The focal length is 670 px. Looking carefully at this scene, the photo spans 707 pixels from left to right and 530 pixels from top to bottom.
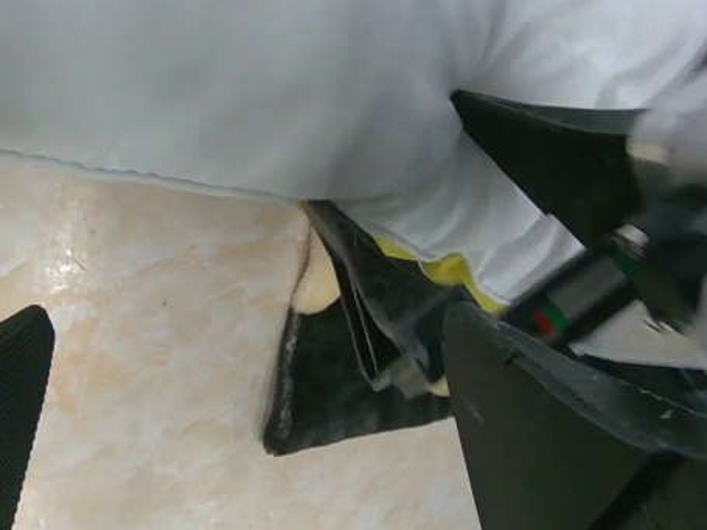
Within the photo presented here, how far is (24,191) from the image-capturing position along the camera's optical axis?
0.738 feet

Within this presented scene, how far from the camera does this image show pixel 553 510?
102mm

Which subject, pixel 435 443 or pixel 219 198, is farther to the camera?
pixel 435 443

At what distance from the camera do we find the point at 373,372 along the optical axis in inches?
10.34

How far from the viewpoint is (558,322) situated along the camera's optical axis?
185 mm

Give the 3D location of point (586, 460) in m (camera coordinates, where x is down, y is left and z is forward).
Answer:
(0.025, -0.029, 0.093)

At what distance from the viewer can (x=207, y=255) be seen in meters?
0.29

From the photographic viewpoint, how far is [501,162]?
274mm

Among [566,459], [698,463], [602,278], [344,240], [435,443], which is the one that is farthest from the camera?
[435,443]

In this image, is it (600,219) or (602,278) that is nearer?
(602,278)

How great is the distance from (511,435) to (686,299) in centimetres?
6.5

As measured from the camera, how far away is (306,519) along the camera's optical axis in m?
0.42

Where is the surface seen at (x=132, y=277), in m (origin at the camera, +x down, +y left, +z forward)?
(0.005, 0.092, 0.269)

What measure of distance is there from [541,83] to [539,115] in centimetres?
5.4

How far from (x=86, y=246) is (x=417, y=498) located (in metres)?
0.34

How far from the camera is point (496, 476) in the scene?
12.3cm

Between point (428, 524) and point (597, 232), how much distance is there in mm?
335
